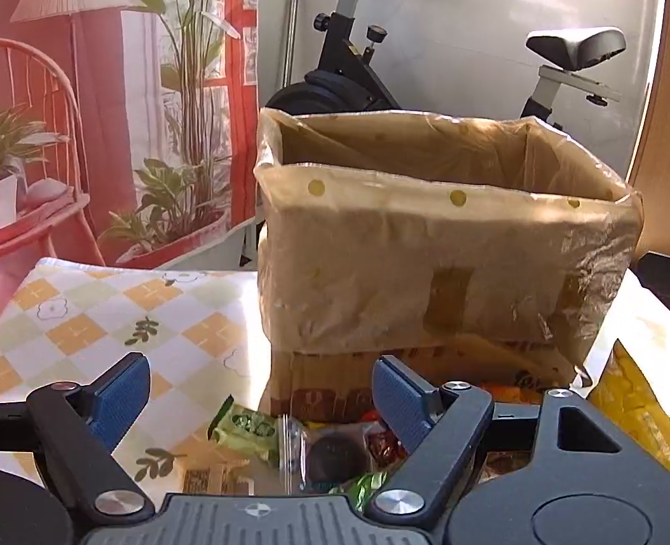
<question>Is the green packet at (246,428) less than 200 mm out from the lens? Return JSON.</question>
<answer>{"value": false}</answer>
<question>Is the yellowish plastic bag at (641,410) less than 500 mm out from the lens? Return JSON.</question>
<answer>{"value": true}</answer>
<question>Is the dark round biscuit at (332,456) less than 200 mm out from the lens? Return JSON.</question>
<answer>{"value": false}</answer>
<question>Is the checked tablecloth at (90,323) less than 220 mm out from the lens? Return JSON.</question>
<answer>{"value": false}</answer>
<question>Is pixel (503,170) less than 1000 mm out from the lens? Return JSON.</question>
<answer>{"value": true}</answer>
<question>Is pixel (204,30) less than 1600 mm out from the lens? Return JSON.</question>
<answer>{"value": true}</answer>
